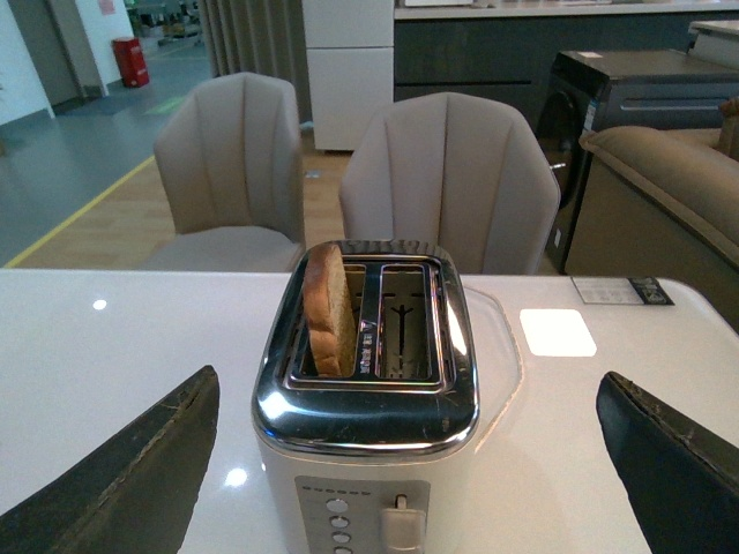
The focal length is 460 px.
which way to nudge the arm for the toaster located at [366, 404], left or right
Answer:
left
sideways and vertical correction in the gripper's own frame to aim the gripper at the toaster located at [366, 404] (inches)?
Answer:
left 0.4 in, then down 5.5 in
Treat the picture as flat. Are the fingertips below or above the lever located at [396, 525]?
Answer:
above
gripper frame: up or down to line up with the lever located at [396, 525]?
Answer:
down
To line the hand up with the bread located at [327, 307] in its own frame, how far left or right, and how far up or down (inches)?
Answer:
left 1.5 in, then down 4.4 in
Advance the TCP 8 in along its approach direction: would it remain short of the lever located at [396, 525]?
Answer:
no
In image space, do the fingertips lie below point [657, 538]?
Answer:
no
